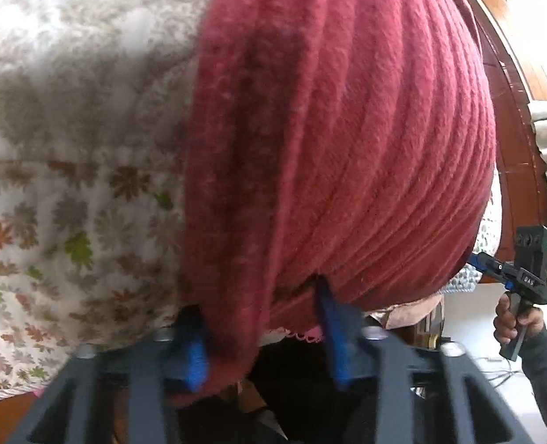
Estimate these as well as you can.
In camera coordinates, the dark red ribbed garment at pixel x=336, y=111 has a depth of 7 cm.
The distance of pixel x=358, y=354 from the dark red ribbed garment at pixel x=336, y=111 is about 7 cm.
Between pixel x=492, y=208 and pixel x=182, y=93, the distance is 67 cm.
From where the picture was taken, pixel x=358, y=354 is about 7 cm away.
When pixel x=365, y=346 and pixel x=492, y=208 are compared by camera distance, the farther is pixel x=492, y=208.
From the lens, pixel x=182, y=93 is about 7 cm away.
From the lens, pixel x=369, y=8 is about 6 cm away.
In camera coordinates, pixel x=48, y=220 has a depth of 6 cm.
